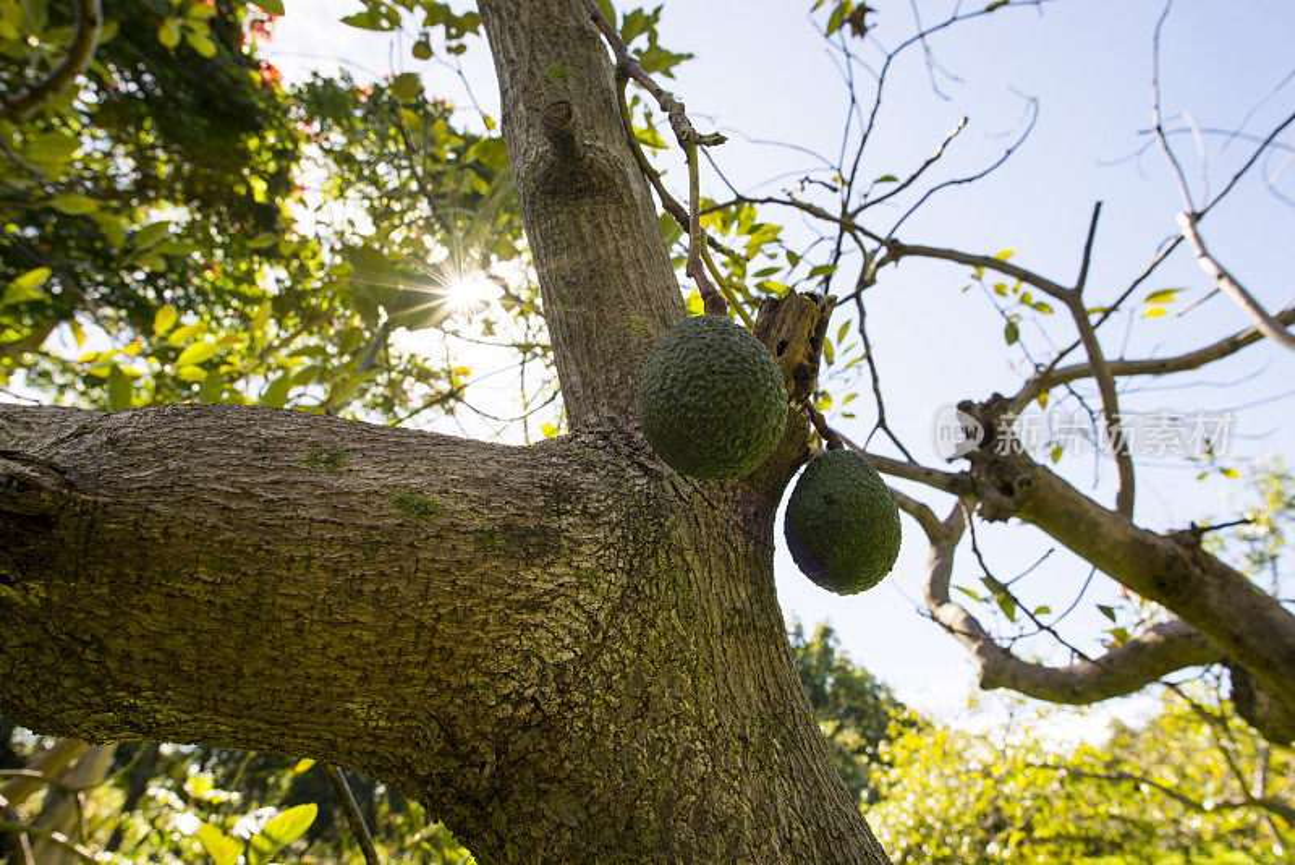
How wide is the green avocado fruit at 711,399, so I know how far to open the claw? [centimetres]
9.2 cm
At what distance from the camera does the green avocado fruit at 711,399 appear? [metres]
0.470 m
